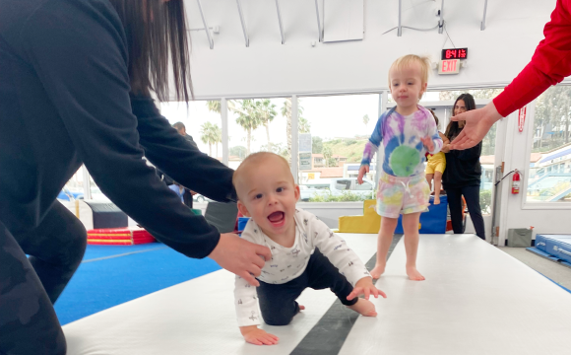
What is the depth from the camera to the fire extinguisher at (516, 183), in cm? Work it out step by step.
Edge pixels: (516, 169), (515, 194)
Real size parallel to the image plane ≈ 33.8 cm
Apparent size = √((516 - 515)² + (194 - 169)²) = 25 px
Focal length ≈ 320 px
Distance from the camera = focal length × real size / apparent size = 320 × 33.8 / 25 = 432.6 cm
